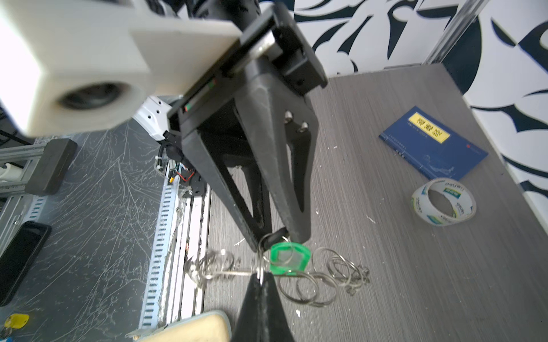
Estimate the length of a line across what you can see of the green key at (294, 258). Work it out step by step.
Physical span: about 2.3 cm
Edges: (269, 258), (309, 259)
Span in pixels = sqrt((309 - 269)^2 + (259 - 258)^2) = 40 px
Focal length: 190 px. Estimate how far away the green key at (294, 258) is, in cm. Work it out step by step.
Depth = focal length * physical span / span in pixels = 190 * 2.3 / 40 = 10.9 cm
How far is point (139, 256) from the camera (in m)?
0.442
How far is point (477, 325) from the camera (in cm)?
34.2
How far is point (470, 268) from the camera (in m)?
0.375
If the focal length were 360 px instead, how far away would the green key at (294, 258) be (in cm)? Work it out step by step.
Depth = focal length * physical span / span in pixels = 360 * 2.3 / 40 = 20.7 cm
